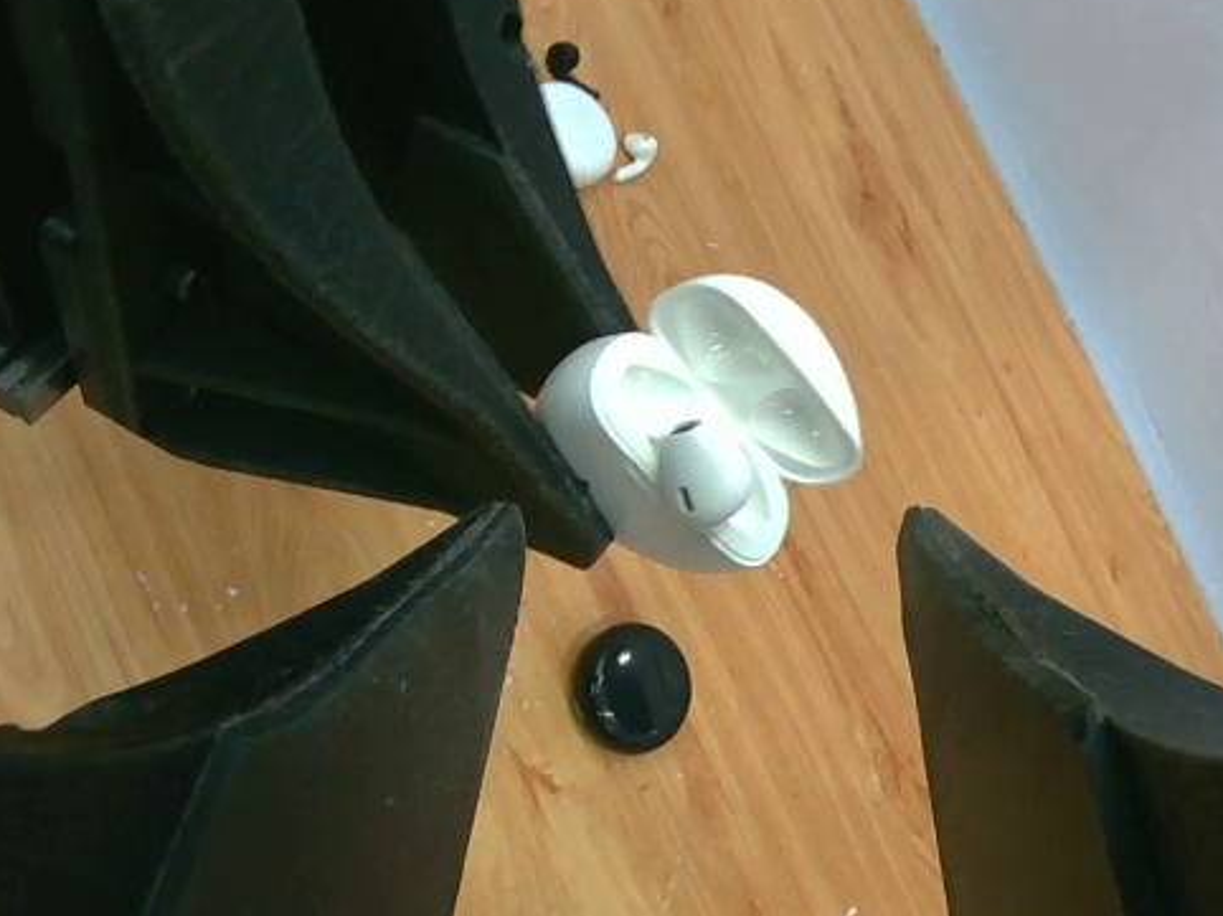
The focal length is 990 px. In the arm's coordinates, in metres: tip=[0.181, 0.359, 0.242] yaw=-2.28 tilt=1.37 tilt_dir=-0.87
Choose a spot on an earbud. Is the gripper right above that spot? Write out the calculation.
Earbud: pixel (704, 470)
Where the gripper would land: (281, 711)
Gap right in the image: about 0.000 m
Gap up in the image: about 0.011 m
Image right, in the arm's axes = (cos(yaw), sin(yaw)) = (cos(-2.28), sin(-2.28)) = (-0.651, -0.759)
Image up, in the arm's axes = (-sin(yaw), cos(yaw)) = (0.759, -0.651)
Move = gap right * image right + gap up * image up = 0.000 * (-0.651, -0.759) + 0.011 * (0.759, -0.651) = (0.008, -0.007) m
Target = tip + move = (0.181, 0.359) + (0.008, -0.007) = (0.189, 0.352) m
Distance to move = sqrt(0.008^2 + (-0.007)^2) = 0.011 m
Lined up (within 0.02 m)? 0.011 < 0.02, so yes
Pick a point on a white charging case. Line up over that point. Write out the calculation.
White charging case: pixel (734, 351)
Where the gripper would land: (281, 711)
Gap right in the image: about 0.003 m
Gap up in the image: about 0.032 m
Image right, in the arm's axes = (cos(yaw), sin(yaw)) = (cos(-2.28), sin(-2.28)) = (-0.651, -0.759)
Image up, in the arm's axes = (-sin(yaw), cos(yaw)) = (0.759, -0.651)
Move = gap right * image right + gap up * image up = 0.003 * (-0.651, -0.759) + 0.032 * (0.759, -0.651) = (0.022, -0.023) m
Target = tip + move = (0.181, 0.359) + (0.022, -0.023) = (0.203, 0.336) m
Distance to move = sqrt(0.022^2 + (-0.023)^2) = 0.032 m
Lined up before moving (within 0.02 m)? 0.032 >= 0.02, so no
